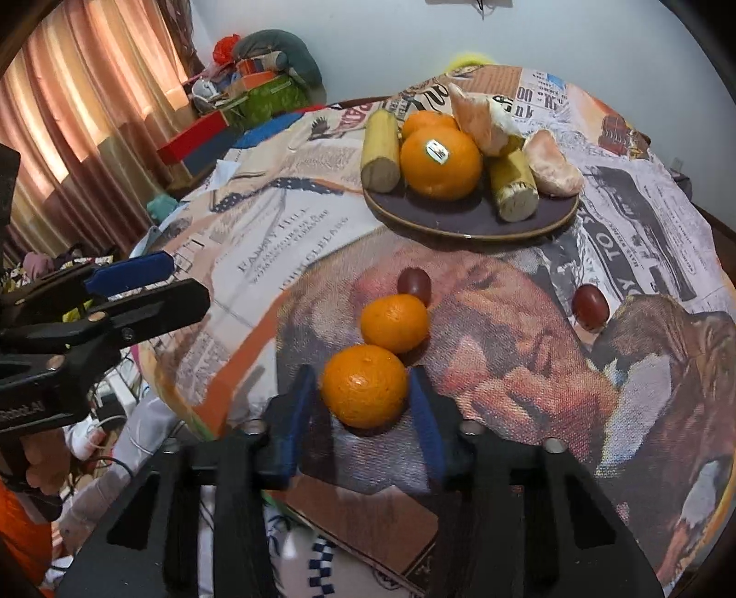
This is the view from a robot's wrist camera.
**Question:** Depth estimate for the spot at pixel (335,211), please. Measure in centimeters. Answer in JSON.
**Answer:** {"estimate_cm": 22.7}

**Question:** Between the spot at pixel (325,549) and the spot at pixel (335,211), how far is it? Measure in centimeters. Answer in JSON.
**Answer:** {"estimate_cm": 23.7}

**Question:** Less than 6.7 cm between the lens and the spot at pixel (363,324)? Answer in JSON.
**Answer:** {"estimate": false}

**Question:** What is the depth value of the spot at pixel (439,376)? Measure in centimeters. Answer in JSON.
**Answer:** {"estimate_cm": 12.9}

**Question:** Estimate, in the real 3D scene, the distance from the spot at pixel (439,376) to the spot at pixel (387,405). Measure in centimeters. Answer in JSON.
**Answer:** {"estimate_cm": 3.7}

